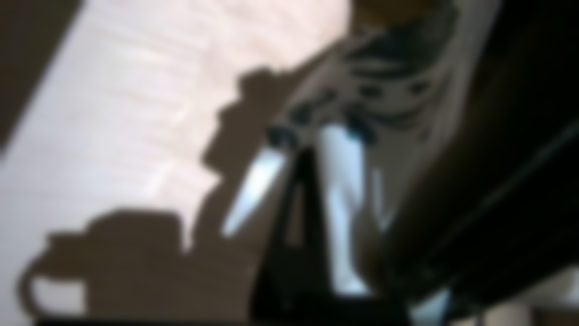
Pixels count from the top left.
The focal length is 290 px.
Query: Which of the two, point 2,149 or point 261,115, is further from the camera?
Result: point 261,115
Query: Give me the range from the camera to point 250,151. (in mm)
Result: roughly 224 mm
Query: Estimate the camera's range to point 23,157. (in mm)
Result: roughly 160 mm
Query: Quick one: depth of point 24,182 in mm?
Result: roughly 157 mm
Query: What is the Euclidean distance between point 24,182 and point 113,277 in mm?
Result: roughly 70 mm
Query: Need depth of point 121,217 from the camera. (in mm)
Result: roughly 176 mm
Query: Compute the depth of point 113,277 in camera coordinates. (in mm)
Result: roughly 167 mm
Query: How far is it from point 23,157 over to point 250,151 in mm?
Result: roughly 133 mm
